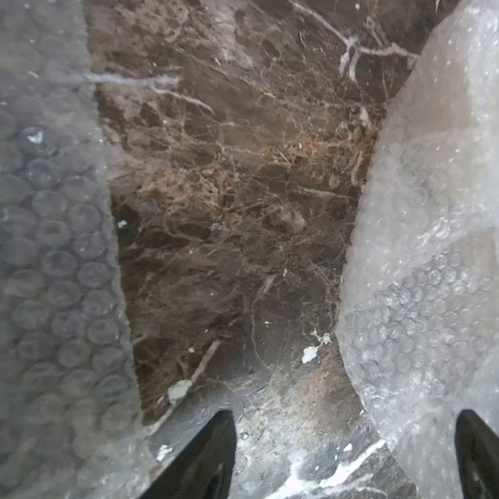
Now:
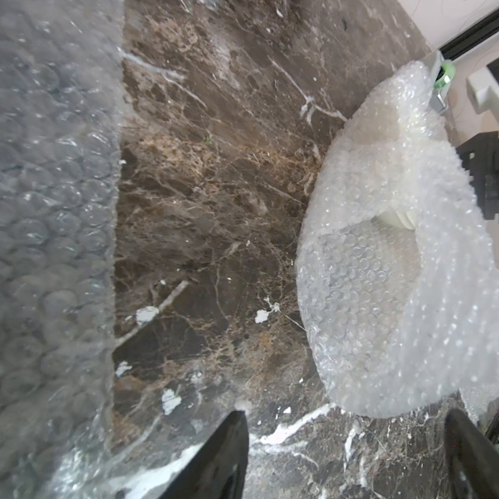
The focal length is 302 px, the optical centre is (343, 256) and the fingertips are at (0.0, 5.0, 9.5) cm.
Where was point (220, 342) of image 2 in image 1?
[265, 396]
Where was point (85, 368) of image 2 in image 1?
[122, 467]
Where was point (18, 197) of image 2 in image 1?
[14, 312]
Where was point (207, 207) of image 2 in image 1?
[231, 245]
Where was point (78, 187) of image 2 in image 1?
[74, 278]
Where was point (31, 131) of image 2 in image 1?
[7, 231]
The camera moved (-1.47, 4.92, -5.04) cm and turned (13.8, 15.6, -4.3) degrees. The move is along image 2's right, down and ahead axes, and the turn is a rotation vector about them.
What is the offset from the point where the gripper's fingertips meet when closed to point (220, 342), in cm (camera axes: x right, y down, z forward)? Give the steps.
Same point in image 1: (265, 396)
Lens distortion: small
With the camera's turn undone = (265, 396) rotated by (-13.8, -15.6, 4.3) degrees = (126, 515)
Parallax in y = 515 - 342 = 173 px
Pixels from centre = 515 - 256 = 259 px
Depth = (focal length * move down - pixels from centre * move ahead) / parallax = (302 * 4.92 - 259 * (-5.04)) / 173 = (1485.84 - (-1305.36)) / 173 = 2791.2 / 173 = 16.1 cm
Right of the camera: about -6.6 cm
Down from the camera: about 4.3 cm
Offset = (right, down, depth) - fingertips = (-6.6, 4.3, 16.1) - (0.0, 5.0, 9.5) = (-6.6, -0.7, 6.6) cm
Between the fingers? no
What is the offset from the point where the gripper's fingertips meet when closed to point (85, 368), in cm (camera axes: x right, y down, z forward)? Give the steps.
Same point in image 1: (122, 467)
Lens distortion: small
With the camera's turn undone = (122, 467) rotated by (-13.8, -15.6, 4.3) degrees = (-186, 689)
Parallax in y = 689 - 368 = 321 px
Pixels from centre = 689 - 256 = 433 px
Depth = (focal length * move down - pixels from centre * move ahead) / parallax = (302 * 4.92 - 433 * (-5.04)) / 321 = (1485.84 - (-2182.32)) / 321 = 3668.16 / 321 = 11.4 cm
Right of the camera: about -9.8 cm
Down from the camera: about 4.0 cm
Offset = (right, down, depth) - fingertips = (-9.8, 4.0, 11.4) - (0.0, 5.0, 9.5) = (-9.8, -1.0, 1.9) cm
Between the fingers? no
